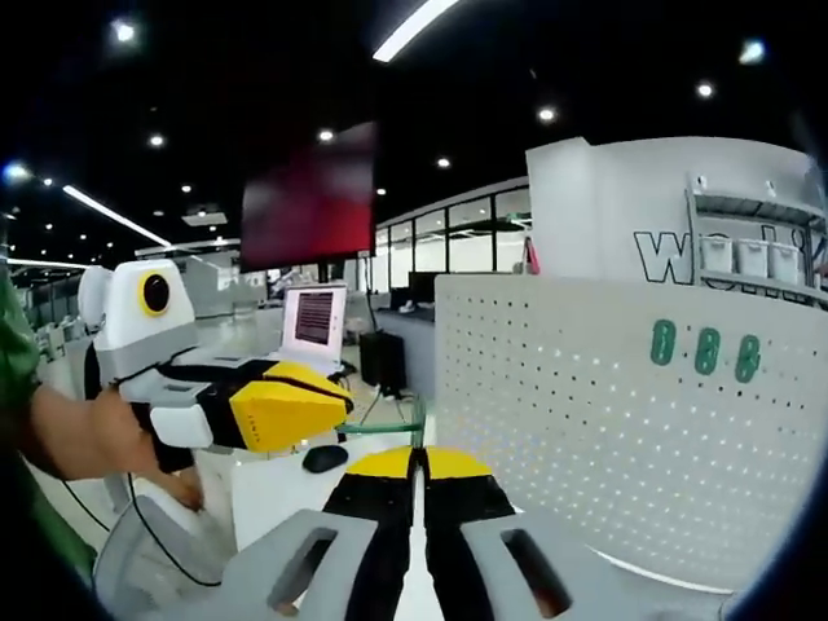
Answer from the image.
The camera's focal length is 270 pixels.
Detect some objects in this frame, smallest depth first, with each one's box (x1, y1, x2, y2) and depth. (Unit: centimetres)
- black computer mouse: [303, 445, 348, 474], 47.0 cm
- large display screen: [241, 123, 376, 272], 63.8 cm
- white laptop: [269, 283, 347, 376], 82.2 cm
- black monitor: [409, 272, 442, 303], 300.9 cm
- black monitor: [389, 287, 411, 310], 301.9 cm

